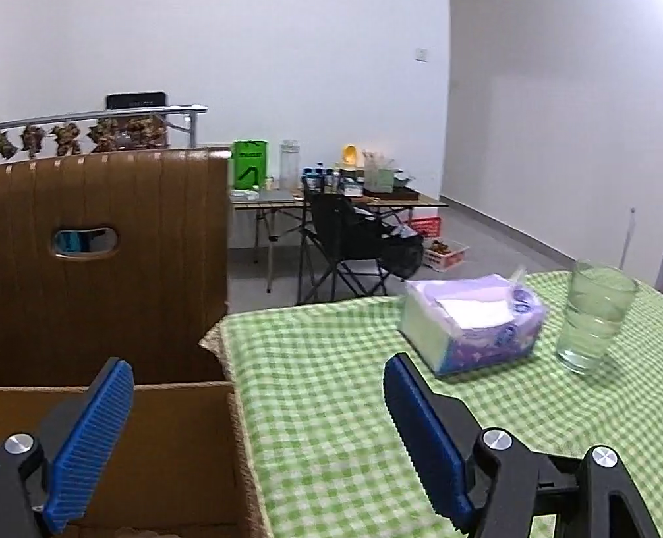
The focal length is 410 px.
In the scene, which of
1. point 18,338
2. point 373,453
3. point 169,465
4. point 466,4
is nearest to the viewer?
point 373,453

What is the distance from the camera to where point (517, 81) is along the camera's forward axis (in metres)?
3.028

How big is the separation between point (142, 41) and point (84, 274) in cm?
190.7

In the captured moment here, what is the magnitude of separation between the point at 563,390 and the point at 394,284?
6.212ft

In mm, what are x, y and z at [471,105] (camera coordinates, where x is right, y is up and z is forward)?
(1436, 1567, 3619)

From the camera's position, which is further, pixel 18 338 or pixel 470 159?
pixel 470 159

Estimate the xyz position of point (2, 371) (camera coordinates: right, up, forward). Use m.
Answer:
(-0.437, -0.149, 0.405)

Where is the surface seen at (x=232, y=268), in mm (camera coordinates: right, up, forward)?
(-559, 3, 2268)

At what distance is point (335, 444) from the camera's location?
0.930 feet

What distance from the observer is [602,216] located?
2456mm

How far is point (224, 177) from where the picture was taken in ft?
1.604

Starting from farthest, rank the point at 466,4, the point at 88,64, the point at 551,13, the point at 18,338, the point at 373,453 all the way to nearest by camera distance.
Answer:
the point at 466,4 → the point at 551,13 → the point at 88,64 → the point at 18,338 → the point at 373,453

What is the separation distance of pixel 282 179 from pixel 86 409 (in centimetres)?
222.5

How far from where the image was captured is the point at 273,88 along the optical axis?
6.955 feet

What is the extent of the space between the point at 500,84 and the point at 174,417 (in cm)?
381.5

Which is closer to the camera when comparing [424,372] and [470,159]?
[424,372]

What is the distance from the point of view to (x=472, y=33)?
11.076 feet

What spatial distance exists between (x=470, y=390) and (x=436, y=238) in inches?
100.07

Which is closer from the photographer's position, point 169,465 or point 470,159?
point 169,465

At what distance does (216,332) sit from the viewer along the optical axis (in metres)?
0.441

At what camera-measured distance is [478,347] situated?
1.192 ft

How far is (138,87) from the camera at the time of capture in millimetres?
1837

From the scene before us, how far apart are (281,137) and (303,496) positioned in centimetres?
222.2
